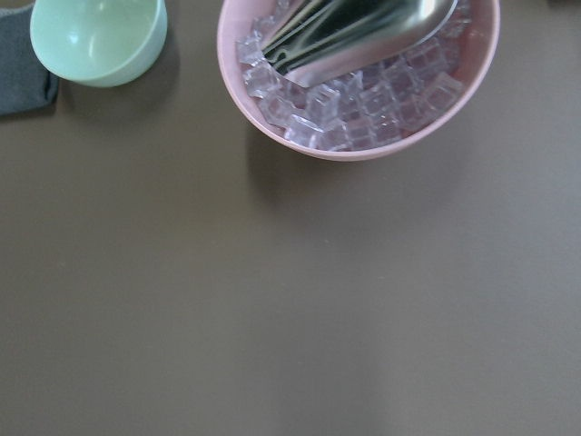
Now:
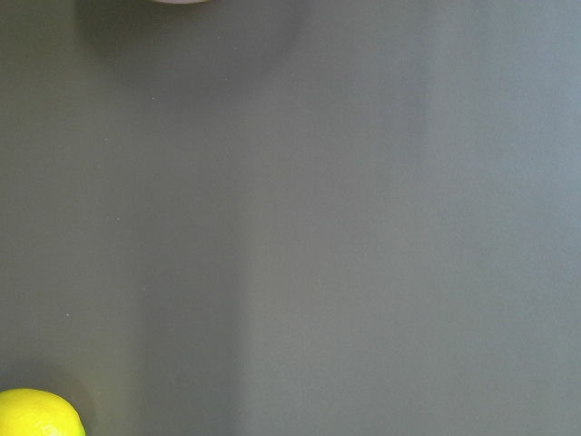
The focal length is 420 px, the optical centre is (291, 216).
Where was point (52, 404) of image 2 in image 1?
out of view
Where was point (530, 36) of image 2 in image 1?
out of view
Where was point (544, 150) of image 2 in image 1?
out of view
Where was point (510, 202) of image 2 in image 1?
out of view
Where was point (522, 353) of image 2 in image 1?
out of view
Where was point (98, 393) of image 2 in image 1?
out of view
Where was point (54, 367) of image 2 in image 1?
out of view
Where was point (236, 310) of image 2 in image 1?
out of view
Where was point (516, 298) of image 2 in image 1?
out of view
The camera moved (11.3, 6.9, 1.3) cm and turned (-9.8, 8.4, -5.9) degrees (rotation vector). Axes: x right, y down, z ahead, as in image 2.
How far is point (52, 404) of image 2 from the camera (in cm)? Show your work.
In image 1: out of view, so can't triangulate
Estimated depth ~ 33.6 cm
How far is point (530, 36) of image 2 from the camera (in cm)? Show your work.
In image 1: out of view, so can't triangulate
Estimated depth ~ 34.6 cm
